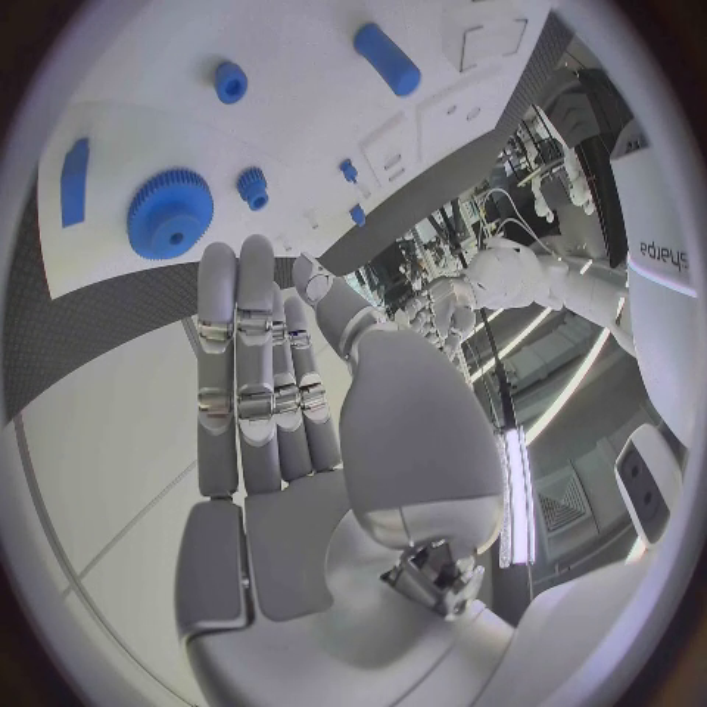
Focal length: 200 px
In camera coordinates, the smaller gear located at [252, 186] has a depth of 11.5 cm.
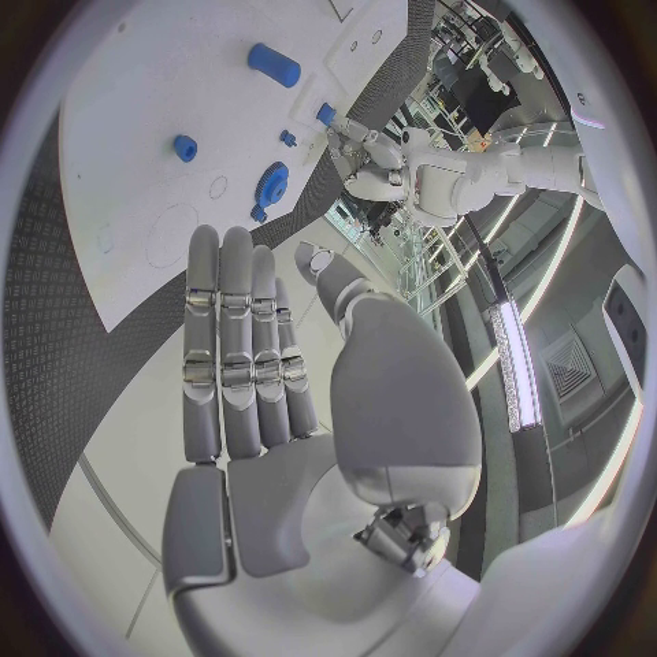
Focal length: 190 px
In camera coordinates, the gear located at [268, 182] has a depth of 22.6 cm.
